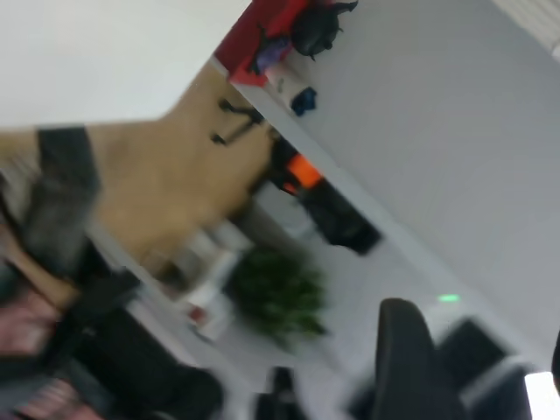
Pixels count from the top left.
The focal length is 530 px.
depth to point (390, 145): 4.8 ft
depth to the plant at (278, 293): 14.4 ft
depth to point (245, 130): 11.0 ft
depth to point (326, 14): 4.5 ft
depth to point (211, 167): 11.6 ft
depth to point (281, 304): 14.4 ft
